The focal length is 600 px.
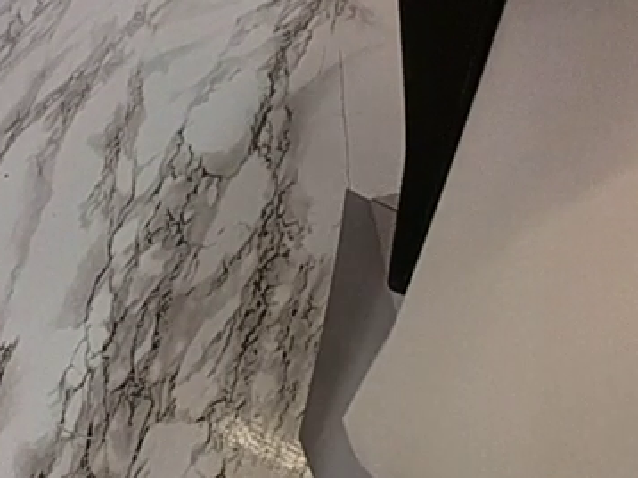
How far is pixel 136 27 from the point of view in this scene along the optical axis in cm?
41.0

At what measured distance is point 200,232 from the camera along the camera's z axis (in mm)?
294

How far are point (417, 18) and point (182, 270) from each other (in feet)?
0.672

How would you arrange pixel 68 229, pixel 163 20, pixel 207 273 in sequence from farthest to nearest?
pixel 163 20, pixel 68 229, pixel 207 273

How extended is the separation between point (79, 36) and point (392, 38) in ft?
0.828

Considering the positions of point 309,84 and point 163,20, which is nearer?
point 309,84

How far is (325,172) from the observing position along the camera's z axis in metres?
0.294

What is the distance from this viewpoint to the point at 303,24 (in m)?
0.361

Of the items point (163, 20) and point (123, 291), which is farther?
point (163, 20)

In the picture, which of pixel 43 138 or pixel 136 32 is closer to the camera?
pixel 43 138

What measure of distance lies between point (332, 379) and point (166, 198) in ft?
0.451

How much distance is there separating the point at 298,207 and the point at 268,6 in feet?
0.556

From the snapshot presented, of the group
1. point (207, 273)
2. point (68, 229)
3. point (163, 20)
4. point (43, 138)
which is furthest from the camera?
point (163, 20)

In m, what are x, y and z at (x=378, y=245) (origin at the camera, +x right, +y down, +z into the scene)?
(0.026, 0.003, 0.265)

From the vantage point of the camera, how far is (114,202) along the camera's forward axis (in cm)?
32.2

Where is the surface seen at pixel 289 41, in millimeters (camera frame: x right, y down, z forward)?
(-19, -120, 354)

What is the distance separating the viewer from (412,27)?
4.28 inches

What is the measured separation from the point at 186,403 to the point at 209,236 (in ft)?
0.275

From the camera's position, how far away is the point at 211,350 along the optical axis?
0.259 m

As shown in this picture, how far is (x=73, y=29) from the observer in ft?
1.436

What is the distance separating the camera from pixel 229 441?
9.27 inches

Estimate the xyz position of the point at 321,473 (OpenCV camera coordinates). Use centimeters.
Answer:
(0.0, 9.0, 21.9)

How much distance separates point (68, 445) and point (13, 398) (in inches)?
1.85
